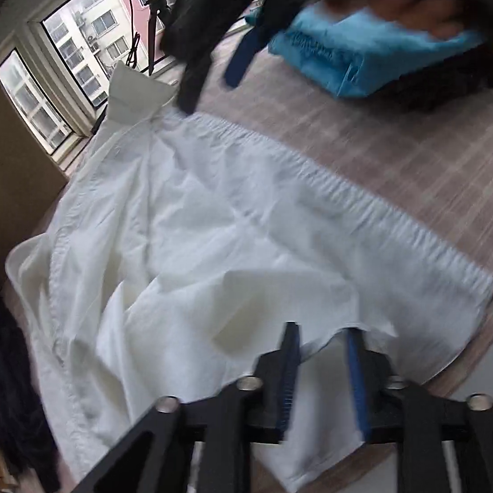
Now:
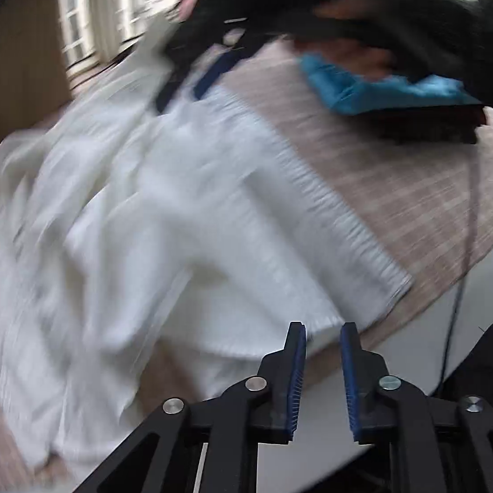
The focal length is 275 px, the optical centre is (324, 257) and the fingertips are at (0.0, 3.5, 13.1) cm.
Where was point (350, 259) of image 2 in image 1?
[425, 273]
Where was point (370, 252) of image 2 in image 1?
[443, 257]
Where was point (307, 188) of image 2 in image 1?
[347, 201]
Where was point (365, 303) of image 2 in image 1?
[452, 322]
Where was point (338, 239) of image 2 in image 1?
[404, 253]
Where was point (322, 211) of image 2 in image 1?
[374, 224]
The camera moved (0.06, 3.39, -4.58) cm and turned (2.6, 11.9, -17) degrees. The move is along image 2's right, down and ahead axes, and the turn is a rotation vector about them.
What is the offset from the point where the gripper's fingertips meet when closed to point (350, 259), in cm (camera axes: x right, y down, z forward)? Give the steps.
Same point in image 1: (425, 273)
Lens distortion: small
With the camera's turn undone = (425, 273) rotated by (-2.6, -11.9, 17) degrees = (355, 304)
Disparity in y = 304 - 259 = 45 px
Pixels from centre = 304 - 257 = 47 px
Depth = (focal length * move down - pixels from centre * move ahead) / disparity = (275 * 3.39 - 47 * (-4.58)) / 45 = (932.25 - (-215.26)) / 45 = 1147.51 / 45 = 25.5 cm
Right of the camera = (x - centre x) * depth / focal length = (350 - 324) * 25.5 / 275 = 2.4 cm
Down from the camera = (y - centre y) * depth / focal length = (259 - 257) * 25.5 / 275 = 0.2 cm
Offset = (right, down, depth) - fingertips = (2.4, 0.2, 25.5) - (0.0, 3.5, 13.1) = (2.4, -3.3, 12.4) cm
Would closing now pinch that exact spot? no
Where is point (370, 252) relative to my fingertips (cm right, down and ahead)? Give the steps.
Same point in image 1: (443, 257)
Lens distortion: small
With the camera's turn undone = (443, 257) rotated by (-2.6, -11.9, 17) degrees = (374, 294)
Disparity in y = 294 - 252 = 42 px
Pixels from centre = 294 - 257 = 37 px
Depth = (focal length * move down - pixels from centre * move ahead) / disparity = (275 * 3.39 - 37 * (-4.58)) / 42 = (932.25 - (-169.46)) / 42 = 1101.71 / 42 = 26.2 cm
Right of the camera = (x - centre x) * depth / focal length = (370 - 324) * 26.2 / 275 = 4.4 cm
Down from the camera = (y - centre y) * depth / focal length = (252 - 257) * 26.2 / 275 = -0.5 cm
Offset = (right, down, depth) - fingertips = (4.4, -0.5, 26.2) - (0.0, 3.5, 13.1) = (4.4, -4.0, 13.1) cm
Would closing now pinch that exact spot? no
